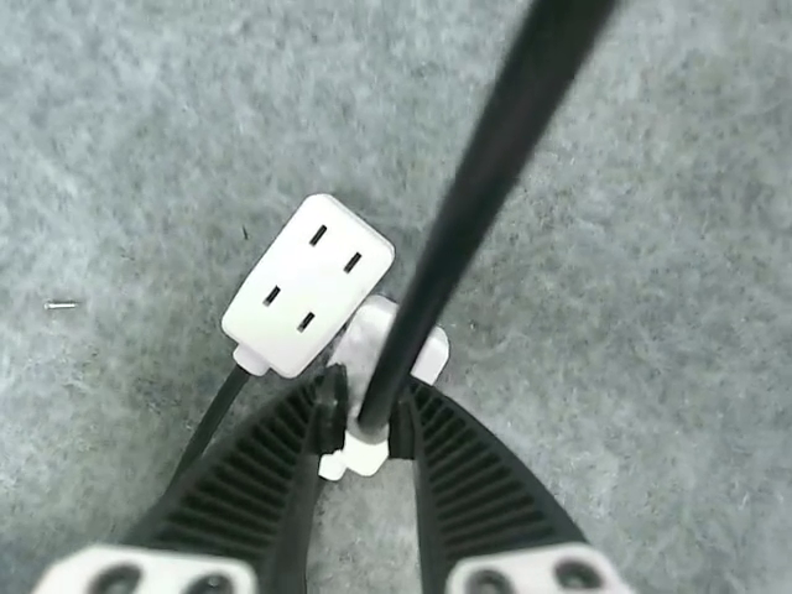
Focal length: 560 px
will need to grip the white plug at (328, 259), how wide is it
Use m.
About 0.029 meters.
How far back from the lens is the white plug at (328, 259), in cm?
About 15.5 centimeters.
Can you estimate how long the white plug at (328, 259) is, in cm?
About 5.9 centimeters.
